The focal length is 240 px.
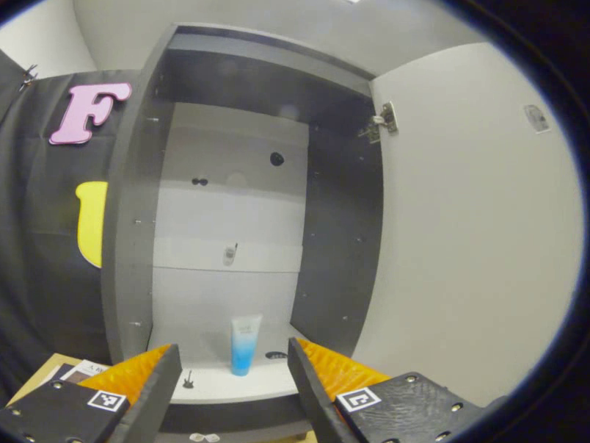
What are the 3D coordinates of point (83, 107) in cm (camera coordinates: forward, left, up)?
(52.7, 77.4, 54.4)

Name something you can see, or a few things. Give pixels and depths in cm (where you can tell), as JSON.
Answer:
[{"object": "booklet", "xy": [81, 369], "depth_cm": 32.7}, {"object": "cabinet", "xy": [235, 206], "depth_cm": 56.0}, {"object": "blue-and-clear tube", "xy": [244, 344]}, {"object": "small dark fitting", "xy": [188, 382], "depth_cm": 27.6}]

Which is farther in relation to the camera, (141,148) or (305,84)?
(305,84)

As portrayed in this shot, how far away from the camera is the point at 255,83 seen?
0.39 metres

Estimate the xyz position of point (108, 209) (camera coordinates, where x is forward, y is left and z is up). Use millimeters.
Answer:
(176, 179, 16)

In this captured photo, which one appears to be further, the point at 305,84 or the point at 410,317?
the point at 305,84

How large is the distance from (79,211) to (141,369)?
768 mm

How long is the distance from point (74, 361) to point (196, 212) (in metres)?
0.84

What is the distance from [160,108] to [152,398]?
42.6 centimetres

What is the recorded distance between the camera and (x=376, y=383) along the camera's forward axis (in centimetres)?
7.9

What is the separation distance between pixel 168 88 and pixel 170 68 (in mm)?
49

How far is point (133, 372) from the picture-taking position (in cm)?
7.7

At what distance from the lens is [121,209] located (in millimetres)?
193

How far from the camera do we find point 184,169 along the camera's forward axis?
19.67 inches

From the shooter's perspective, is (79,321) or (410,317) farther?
(79,321)

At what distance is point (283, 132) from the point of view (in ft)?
2.07

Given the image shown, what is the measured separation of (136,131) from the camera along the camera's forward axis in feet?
0.66

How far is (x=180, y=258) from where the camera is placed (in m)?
0.49
